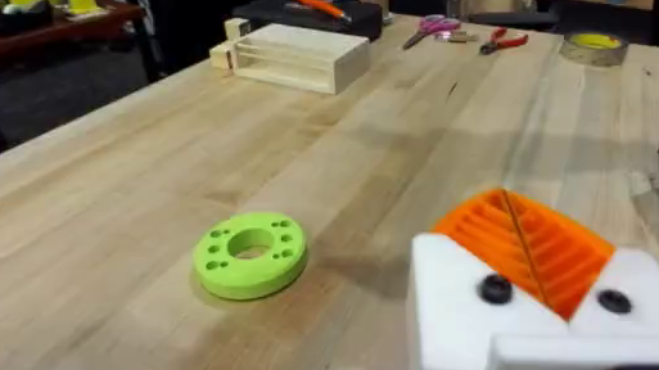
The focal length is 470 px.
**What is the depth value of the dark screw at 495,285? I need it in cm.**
11.4 cm

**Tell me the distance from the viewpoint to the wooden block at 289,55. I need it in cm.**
70.3 cm

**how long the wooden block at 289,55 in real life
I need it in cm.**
21.1 cm

